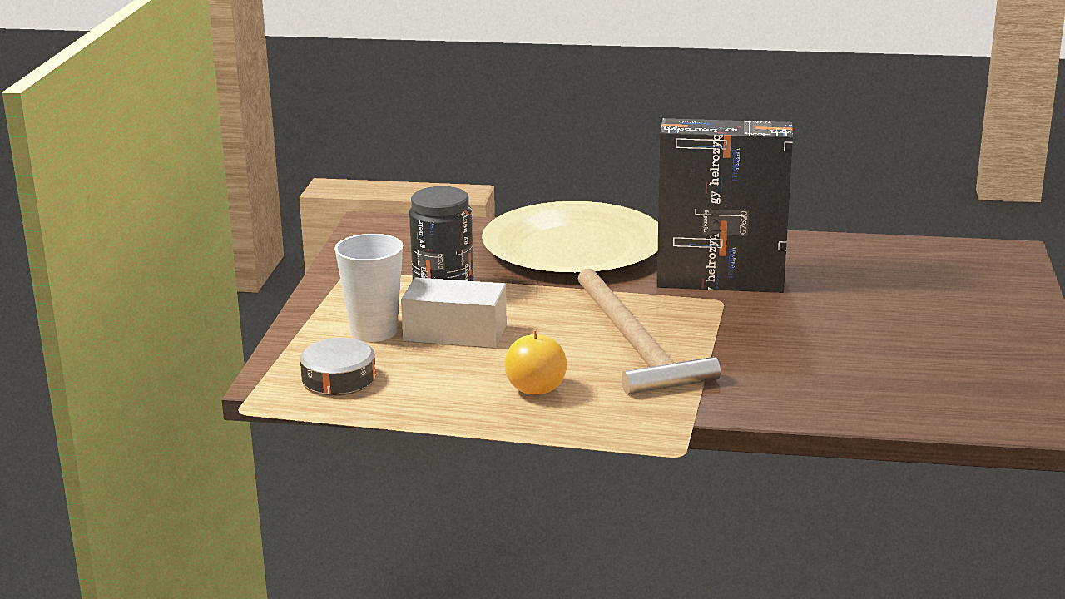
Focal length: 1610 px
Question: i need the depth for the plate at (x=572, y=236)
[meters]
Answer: Roughly 2.22 metres.

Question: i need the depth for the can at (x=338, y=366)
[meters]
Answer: Roughly 1.81 metres.

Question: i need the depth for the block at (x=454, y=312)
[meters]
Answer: Roughly 1.91 metres.

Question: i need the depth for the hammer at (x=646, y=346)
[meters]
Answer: Roughly 1.87 metres.

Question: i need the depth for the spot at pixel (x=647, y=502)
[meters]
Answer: Roughly 3.34 metres.

